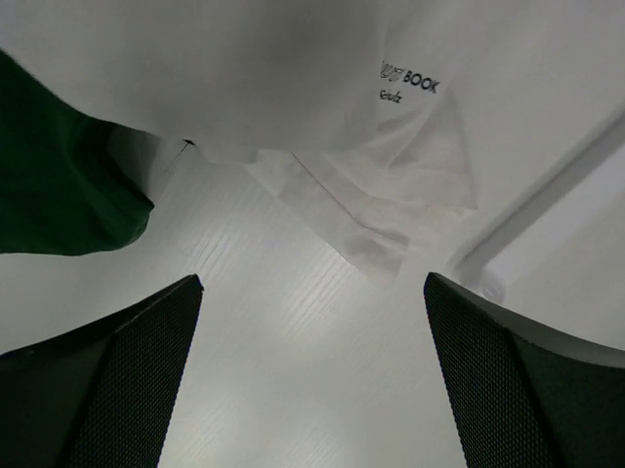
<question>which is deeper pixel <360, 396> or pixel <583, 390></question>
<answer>pixel <360, 396></answer>
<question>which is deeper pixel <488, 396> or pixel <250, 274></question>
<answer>pixel <250, 274></answer>
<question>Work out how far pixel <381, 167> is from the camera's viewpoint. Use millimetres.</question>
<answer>241 mm</answer>
